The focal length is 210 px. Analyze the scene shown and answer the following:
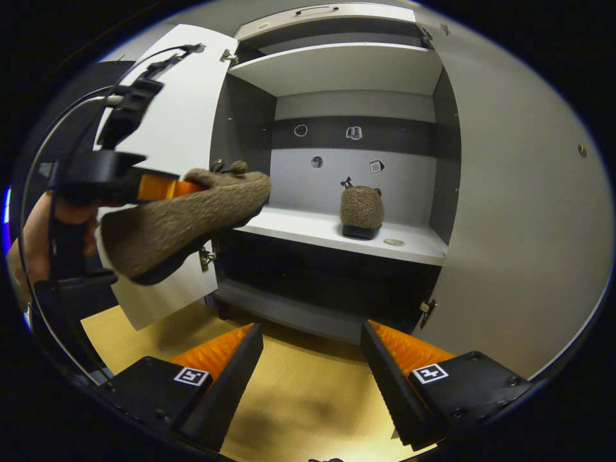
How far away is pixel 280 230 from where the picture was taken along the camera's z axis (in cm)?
36.3

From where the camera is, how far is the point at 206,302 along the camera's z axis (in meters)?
0.56

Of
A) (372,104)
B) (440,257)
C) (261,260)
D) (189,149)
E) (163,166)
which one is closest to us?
(440,257)

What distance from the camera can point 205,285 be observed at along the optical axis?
42.5 cm

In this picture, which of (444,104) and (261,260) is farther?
(261,260)

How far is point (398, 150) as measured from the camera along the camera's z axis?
0.47 metres

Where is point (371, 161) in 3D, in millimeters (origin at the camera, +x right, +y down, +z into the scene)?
(170, -214, 506)

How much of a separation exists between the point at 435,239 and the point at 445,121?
29.5cm

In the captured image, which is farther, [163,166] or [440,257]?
[163,166]

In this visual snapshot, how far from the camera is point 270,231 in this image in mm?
366

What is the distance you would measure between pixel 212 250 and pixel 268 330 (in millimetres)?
281

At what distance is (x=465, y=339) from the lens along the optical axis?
130mm

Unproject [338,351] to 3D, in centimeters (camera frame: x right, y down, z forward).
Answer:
(7.3, 33.0, 41.2)

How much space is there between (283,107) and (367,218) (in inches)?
20.98

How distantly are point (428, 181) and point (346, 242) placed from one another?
1.125 ft

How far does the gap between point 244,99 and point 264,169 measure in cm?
25.9

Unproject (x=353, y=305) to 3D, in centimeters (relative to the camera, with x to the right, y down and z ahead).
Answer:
(10.3, 19.3, 42.9)

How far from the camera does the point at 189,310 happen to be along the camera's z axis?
0.52 m

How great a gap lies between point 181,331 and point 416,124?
0.91 m

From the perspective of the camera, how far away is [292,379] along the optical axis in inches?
12.62

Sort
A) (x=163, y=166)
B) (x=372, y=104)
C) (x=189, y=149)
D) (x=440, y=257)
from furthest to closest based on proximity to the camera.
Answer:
(x=372, y=104) > (x=189, y=149) > (x=163, y=166) > (x=440, y=257)

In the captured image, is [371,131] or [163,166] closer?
[163,166]

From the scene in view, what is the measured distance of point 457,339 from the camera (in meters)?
0.14
